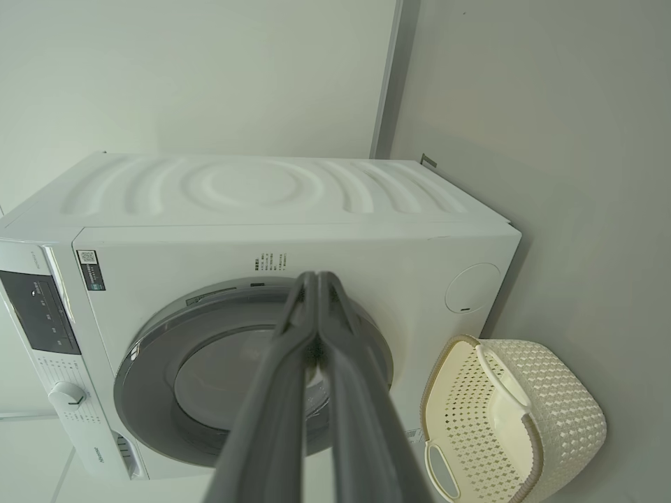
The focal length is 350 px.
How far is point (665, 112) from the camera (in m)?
0.364
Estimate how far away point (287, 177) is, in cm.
64.1
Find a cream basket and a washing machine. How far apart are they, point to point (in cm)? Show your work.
Cream basket: at (474, 416), depth ≈ 59.2 cm
Washing machine: at (148, 257), depth ≈ 41.8 cm
Offset across the image ≈ 56.0 cm
Depth offset = 59.2 - 41.8 = 17.4 cm
Distance = √(offset across the image² + depth offset²) = √(56.0² + 17.4²) = 58.6 cm
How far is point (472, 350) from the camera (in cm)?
49.5
